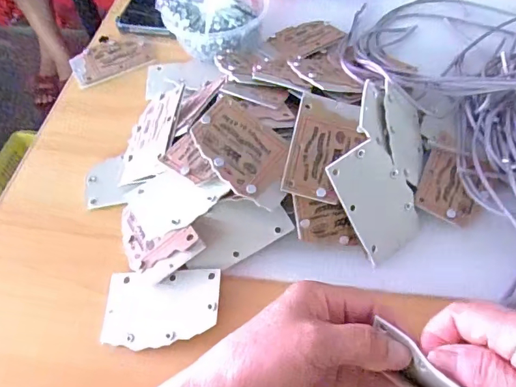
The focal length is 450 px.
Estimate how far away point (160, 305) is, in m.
0.323
